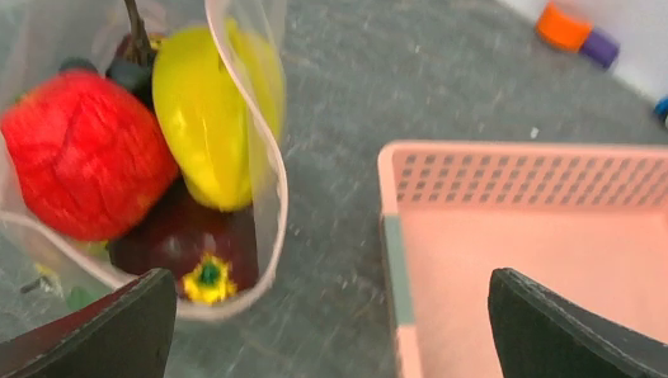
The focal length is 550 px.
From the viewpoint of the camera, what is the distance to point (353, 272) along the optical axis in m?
0.44

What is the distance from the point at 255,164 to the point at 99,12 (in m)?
0.10

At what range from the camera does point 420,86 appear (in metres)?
0.58

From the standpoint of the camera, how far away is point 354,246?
0.45 meters

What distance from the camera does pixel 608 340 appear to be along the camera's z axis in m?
0.09

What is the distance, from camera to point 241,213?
0.24m

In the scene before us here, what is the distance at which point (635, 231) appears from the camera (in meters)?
0.49

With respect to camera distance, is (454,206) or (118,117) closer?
(118,117)

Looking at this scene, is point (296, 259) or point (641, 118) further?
point (641, 118)

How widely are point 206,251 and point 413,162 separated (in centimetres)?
22.8

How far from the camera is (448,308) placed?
1.389 ft

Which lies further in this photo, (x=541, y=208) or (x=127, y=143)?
(x=541, y=208)

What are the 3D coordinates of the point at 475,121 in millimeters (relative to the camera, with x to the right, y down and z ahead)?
(142, -68, 554)

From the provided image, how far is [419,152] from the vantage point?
414 mm

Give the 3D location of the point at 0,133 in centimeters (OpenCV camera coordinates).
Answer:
(-11.9, -2.0, 19.7)

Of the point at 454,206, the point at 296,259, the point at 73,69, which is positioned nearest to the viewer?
the point at 73,69

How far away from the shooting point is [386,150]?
406 millimetres

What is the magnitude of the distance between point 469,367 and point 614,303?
14.2 cm

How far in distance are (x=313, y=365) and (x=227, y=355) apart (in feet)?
0.20

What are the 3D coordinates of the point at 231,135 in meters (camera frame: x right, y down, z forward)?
(-0.042, -0.022, 0.230)

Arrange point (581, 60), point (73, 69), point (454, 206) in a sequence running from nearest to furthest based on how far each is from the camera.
point (73, 69), point (454, 206), point (581, 60)

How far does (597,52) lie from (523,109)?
136 millimetres

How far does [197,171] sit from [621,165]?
0.36 m
